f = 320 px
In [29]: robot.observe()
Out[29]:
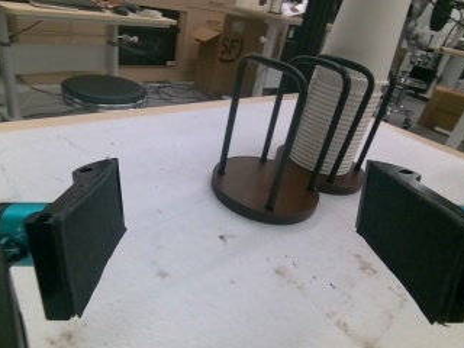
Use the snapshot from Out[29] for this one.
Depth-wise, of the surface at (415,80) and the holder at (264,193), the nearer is the holder at (264,193).
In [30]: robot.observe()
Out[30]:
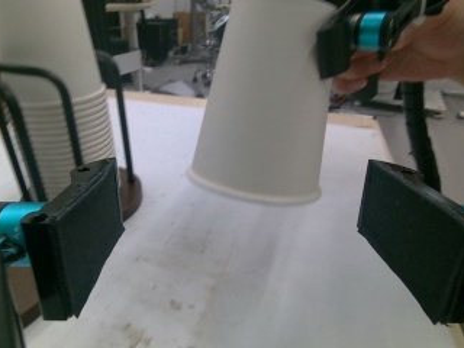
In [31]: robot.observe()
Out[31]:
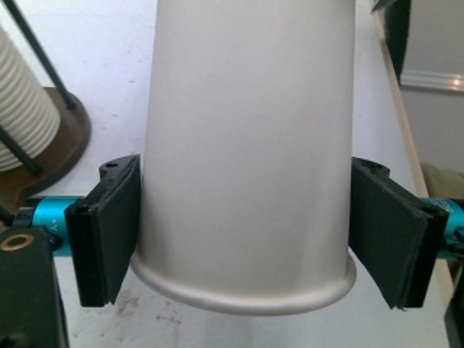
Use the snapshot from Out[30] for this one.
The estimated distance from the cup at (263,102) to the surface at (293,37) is 3 cm.
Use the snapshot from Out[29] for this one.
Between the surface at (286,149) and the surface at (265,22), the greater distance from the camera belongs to the surface at (265,22).
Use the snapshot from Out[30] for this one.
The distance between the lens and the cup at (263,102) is 14 cm.
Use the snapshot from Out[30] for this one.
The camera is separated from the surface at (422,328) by 20 cm.
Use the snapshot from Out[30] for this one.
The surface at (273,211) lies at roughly 30 cm from the camera.
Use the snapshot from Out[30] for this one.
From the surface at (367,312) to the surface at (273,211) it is 12 cm.
